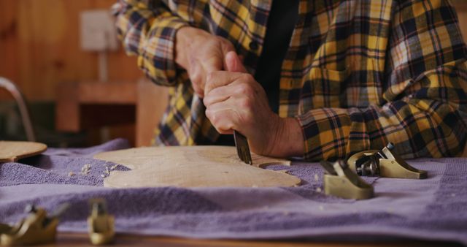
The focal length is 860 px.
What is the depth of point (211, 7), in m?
1.804
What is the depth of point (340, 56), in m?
1.705
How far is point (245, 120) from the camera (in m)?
1.496
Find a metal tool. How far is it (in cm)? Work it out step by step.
Pixel: (384, 164)
Edge pixels: (349, 158), (427, 172)
Span in the image = sqrt((427 - 349)**2 + (172 - 158)**2) = 79 px
Actual span ~ 12.1 cm
Depth = focal length * actual span / span in the image = 860 * 12.1 / 79 = 131.7 cm
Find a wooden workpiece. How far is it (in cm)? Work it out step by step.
Pixel: (193, 168)
Edge pixels: (94, 156), (300, 180)
Span in the image = sqrt((300 - 94)**2 + (180 - 156)**2) = 207 px
Actual span ~ 30.3 cm
Depth = focal length * actual span / span in the image = 860 * 30.3 / 207 = 125.9 cm
